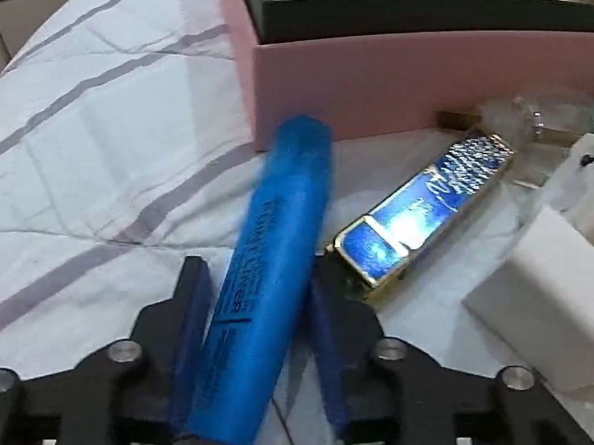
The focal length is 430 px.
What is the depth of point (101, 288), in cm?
11.5
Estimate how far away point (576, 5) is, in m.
0.124
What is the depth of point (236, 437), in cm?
8.2
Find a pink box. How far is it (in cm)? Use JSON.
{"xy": [364, 85], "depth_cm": 13.7}
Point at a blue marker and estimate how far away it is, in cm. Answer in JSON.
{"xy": [256, 311], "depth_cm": 9.8}
